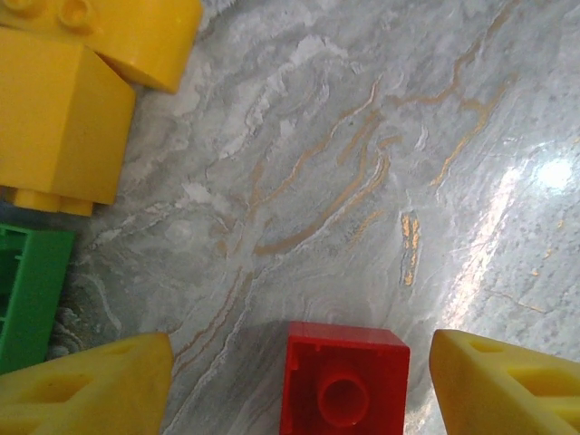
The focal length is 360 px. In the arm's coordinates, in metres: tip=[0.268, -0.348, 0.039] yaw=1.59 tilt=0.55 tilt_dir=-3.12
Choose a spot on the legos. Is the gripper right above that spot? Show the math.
Legos: pixel (345, 381)
Where the gripper would land: (299, 350)
Offset right in the image ≈ 0.012 m
Offset up in the image ≈ -0.009 m
Image right, in the arm's axes = (cos(yaw), sin(yaw)) = (cos(1.59), sin(1.59)) = (-0.019, 1.000)
Image up, in the arm's axes = (-sin(yaw), cos(yaw)) = (-1.000, -0.019)
Move = offset right × image right + offset up × image up = 0.012 × (-0.019, 1.000) + (-0.009) × (-1.000, -0.019) = (0.009, 0.012) m
Target = tip + move = (0.268, -0.348) + (0.009, 0.012) = (0.277, -0.336) m
Length of the move = √(0.009² + 0.012²) = 0.015 m
Lined up (within 0.02 m)? 0.015 < 0.02, so yes
